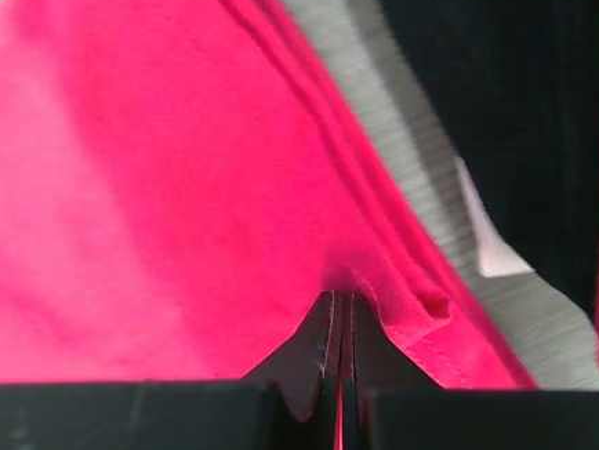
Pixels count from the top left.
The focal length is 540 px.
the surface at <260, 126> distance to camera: 14.6 centimeters.
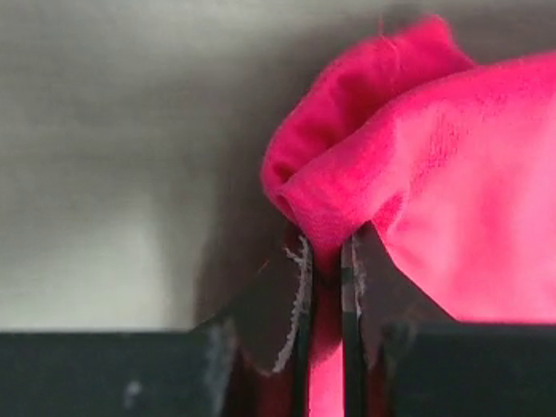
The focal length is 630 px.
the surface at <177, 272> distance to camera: 16.9 centimeters.
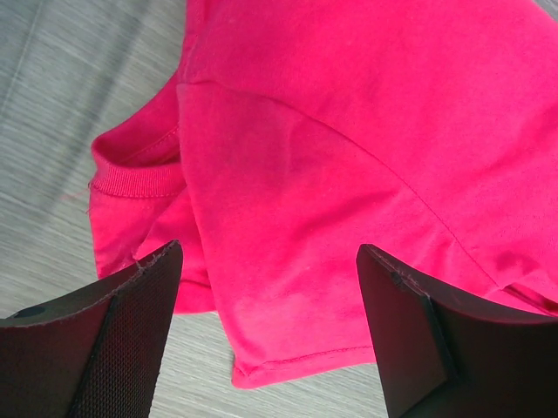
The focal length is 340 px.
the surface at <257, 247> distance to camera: 19.0 centimeters.
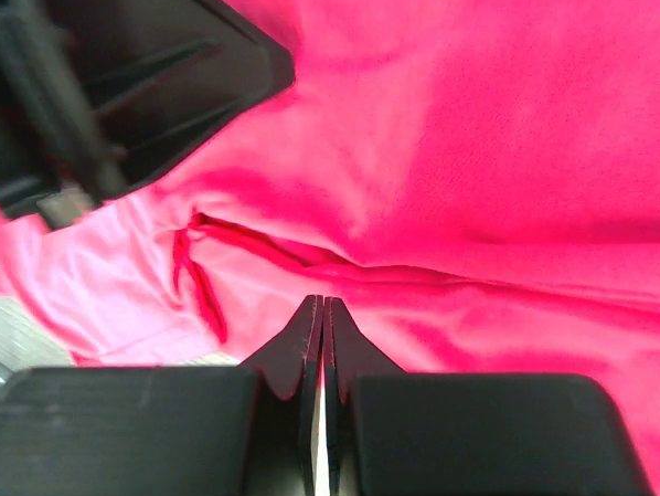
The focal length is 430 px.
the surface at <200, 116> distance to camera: 13.6 centimeters.
